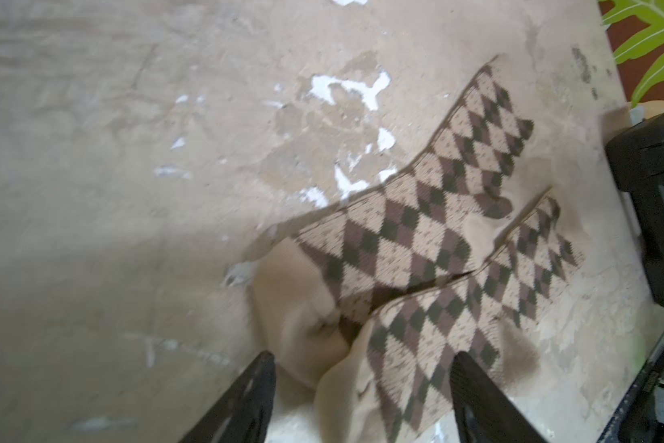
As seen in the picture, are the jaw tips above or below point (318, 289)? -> Below.
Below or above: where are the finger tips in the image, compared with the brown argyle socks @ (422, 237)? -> Below.
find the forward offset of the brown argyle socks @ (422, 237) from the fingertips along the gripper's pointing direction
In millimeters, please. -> 90mm.
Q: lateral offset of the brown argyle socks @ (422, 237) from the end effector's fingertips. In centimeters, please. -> 3.6cm right.
